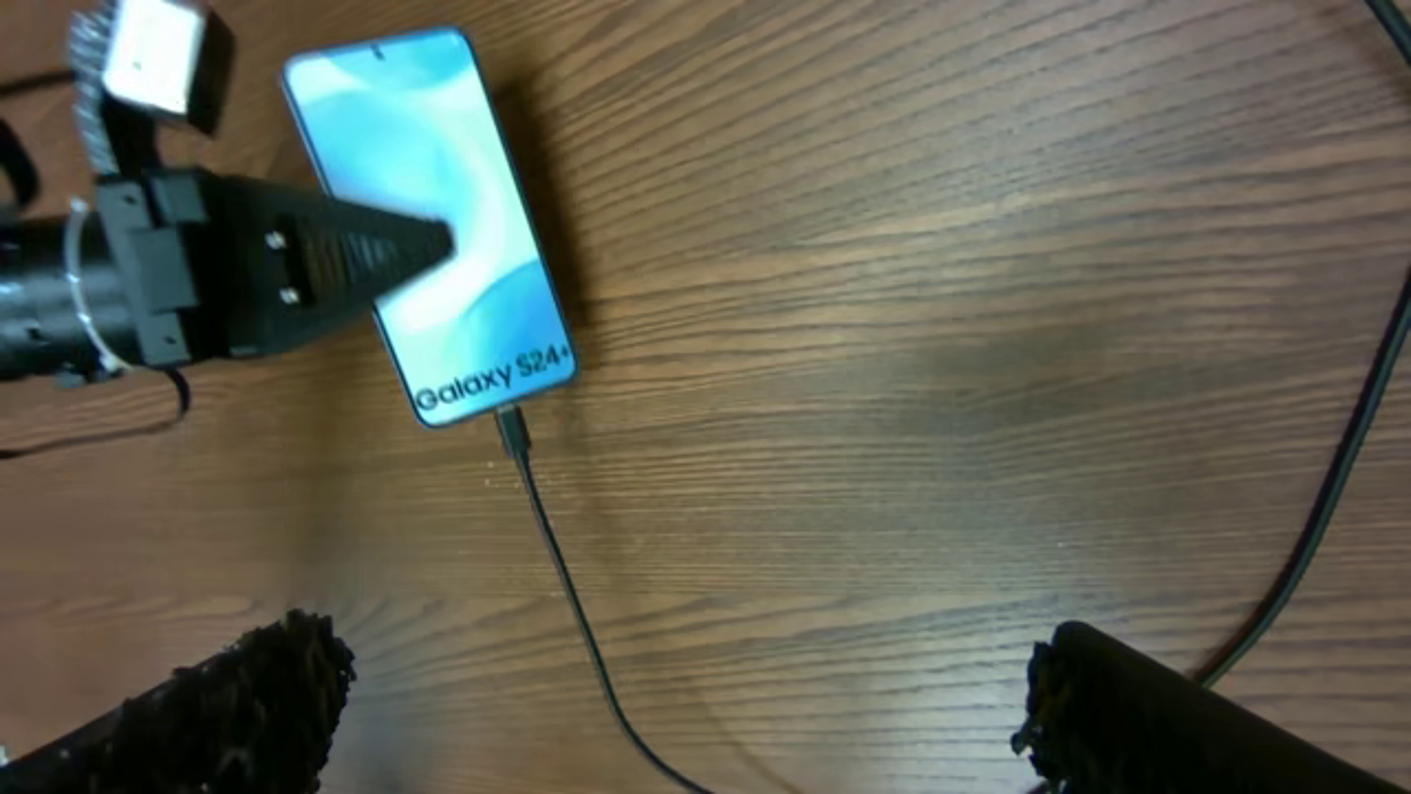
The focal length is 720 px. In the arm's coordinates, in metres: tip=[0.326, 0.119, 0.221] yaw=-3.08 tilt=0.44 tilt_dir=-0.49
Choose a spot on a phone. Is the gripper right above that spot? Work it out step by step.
Phone: at (389, 100)
Where the gripper would land: (902, 377)
Error right in the picture ≈ -0.198 m
Error up in the picture ≈ 0.111 m
Picture right, in the arm's axes = (cos(yaw), sin(yaw)) = (cos(-3.08), sin(-3.08)) = (-0.998, -0.062)
Picture up, in the arm's axes = (-sin(yaw), cos(yaw)) = (0.062, -0.998)
Move = error right * picture right + error up * picture up = -0.198 * (-0.998, -0.062) + 0.111 * (0.062, -0.998) = (0.204, -0.099) m
New position = tip + move = (0.326, 0.119) + (0.204, -0.099) = (0.530, 0.020) m
Length of the move = sqrt(0.204^2 + (-0.099)^2) = 0.227 m
Lined up (within 0.02 m)? 0.227 >= 0.02, so no
